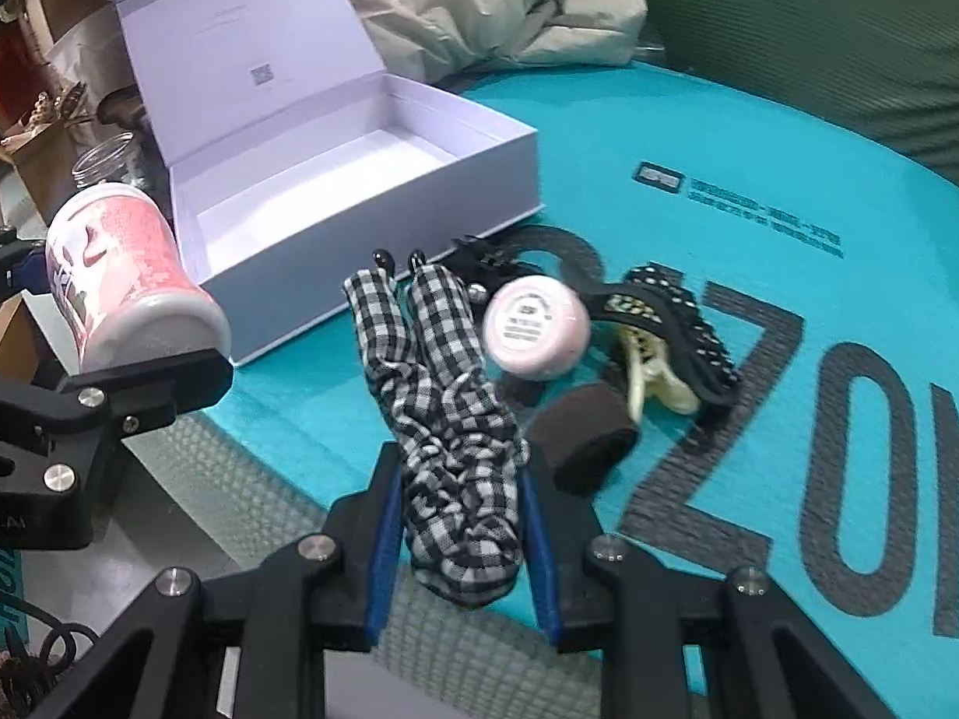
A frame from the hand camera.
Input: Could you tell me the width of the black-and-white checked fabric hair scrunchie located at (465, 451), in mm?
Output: 28 mm.
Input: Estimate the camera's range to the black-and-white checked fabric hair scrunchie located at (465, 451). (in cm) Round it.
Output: 11 cm.
